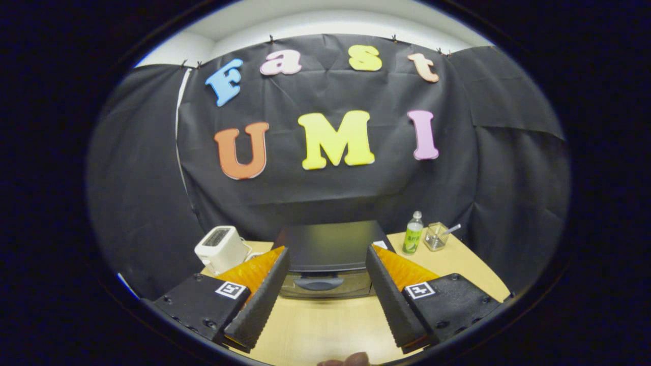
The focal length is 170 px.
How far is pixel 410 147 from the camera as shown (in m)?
0.759

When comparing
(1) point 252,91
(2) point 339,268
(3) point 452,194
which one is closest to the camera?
(2) point 339,268

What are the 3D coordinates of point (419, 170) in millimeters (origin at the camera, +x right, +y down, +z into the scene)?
(471, -115, 782)

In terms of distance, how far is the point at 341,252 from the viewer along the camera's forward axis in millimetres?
374

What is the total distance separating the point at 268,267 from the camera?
10.6cm

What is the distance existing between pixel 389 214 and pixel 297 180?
505 millimetres

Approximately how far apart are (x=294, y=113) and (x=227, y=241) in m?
0.709

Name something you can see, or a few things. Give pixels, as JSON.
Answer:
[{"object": "small clear cup", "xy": [436, 236]}]

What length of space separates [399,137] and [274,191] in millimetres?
694

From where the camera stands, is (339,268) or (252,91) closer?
(339,268)

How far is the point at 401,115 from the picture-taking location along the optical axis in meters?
0.742

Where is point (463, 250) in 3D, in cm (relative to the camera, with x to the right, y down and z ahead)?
(54.9, 29.1, 47.7)

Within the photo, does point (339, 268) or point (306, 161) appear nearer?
point (339, 268)

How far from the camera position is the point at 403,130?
746 millimetres

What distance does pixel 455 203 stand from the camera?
0.827 m

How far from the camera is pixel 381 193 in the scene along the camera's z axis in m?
0.789

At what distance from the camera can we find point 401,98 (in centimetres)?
72.5

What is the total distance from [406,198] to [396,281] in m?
0.808
